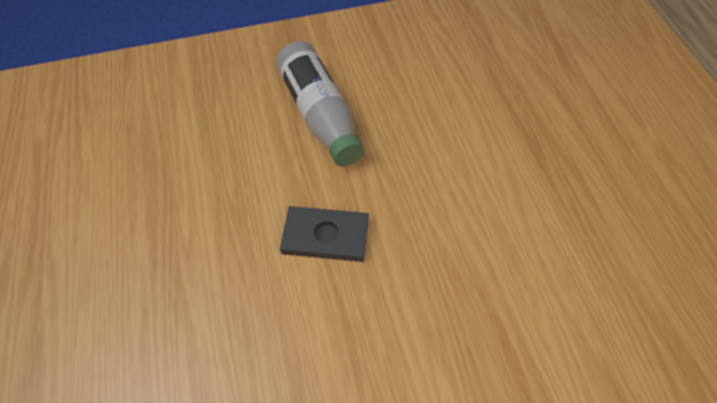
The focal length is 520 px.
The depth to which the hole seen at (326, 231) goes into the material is 8 mm.
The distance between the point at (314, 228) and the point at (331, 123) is 98 mm.
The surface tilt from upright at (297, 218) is 90°.
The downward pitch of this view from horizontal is 59°.
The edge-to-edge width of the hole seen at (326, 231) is 21 mm.
